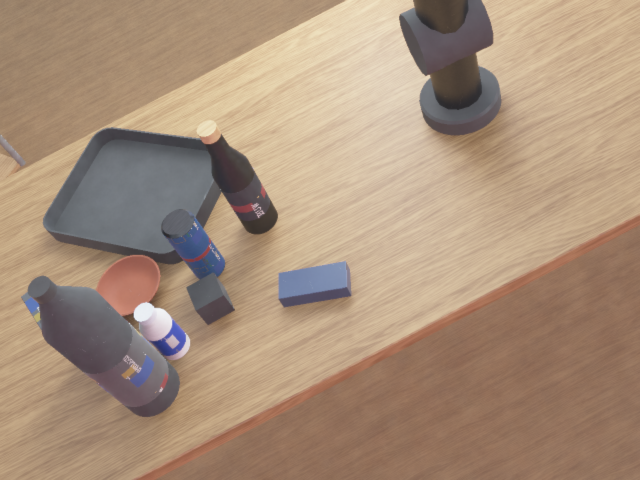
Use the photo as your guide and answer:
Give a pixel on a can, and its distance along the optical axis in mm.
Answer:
(192, 243), 1225 mm

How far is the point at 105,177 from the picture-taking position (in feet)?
4.932

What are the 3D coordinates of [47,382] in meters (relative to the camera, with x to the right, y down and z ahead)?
(-0.428, 0.224, 1.291)

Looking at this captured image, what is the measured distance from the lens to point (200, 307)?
4.026ft

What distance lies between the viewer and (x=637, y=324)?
1.771 meters

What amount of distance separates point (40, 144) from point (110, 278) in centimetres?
146.2

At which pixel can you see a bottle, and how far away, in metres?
(105, 346), 1.048 metres

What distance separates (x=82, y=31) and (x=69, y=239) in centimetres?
172.6

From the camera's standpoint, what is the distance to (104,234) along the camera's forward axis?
1.426 metres

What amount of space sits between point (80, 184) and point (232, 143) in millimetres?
297

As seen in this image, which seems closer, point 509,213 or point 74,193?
point 509,213

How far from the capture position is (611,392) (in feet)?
5.600

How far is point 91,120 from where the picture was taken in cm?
264.5

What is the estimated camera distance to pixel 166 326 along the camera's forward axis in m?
1.189

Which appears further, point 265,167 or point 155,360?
point 265,167

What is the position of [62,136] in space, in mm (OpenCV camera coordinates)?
(-828, -333, 2642)

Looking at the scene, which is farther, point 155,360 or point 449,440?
point 449,440

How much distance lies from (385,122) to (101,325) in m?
0.609

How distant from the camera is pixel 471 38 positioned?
119.1cm
